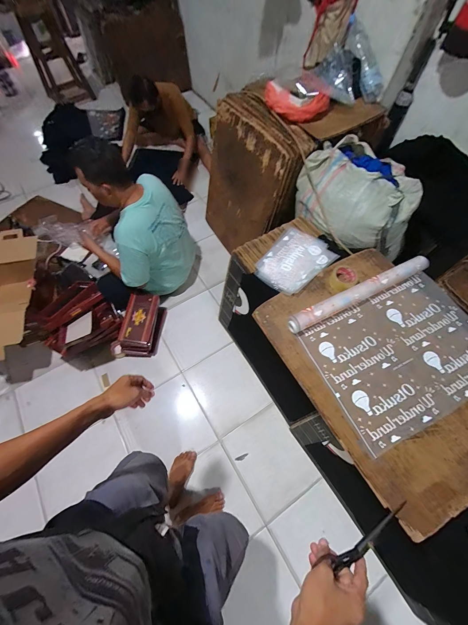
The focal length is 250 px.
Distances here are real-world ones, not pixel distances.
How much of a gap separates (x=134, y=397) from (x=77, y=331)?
102.2 cm

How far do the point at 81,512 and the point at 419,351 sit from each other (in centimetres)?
100.7

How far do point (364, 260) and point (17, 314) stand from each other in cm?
163.1

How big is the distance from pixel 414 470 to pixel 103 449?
1266mm

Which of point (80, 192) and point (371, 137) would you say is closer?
point (371, 137)

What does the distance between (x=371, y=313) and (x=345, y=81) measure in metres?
1.059

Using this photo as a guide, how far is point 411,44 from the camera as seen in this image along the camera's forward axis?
1.082 m

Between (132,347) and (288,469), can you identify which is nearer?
(288,469)

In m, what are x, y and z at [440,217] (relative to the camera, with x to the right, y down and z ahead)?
(1.022, -0.471, 1.259)

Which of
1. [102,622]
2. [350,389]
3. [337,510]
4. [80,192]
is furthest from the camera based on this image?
[80,192]

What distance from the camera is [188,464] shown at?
3.968 feet

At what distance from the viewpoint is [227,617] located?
108.8 cm

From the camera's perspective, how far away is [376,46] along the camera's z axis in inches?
46.57

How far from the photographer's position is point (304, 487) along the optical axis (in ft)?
3.872

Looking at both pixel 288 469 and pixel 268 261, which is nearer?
pixel 268 261

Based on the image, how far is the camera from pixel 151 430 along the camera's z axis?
1.296m

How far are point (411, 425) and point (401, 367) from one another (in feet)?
0.571

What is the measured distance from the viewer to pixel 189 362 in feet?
4.800

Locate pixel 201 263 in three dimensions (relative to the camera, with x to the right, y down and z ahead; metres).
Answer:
(-0.233, -0.353, 1.815)

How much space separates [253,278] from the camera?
1134mm

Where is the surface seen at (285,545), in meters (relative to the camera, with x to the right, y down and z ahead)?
(0.240, 1.079, 1.180)

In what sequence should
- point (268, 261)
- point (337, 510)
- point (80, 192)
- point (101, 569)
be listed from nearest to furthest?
point (101, 569) → point (268, 261) → point (337, 510) → point (80, 192)

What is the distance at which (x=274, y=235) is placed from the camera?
43.95 inches
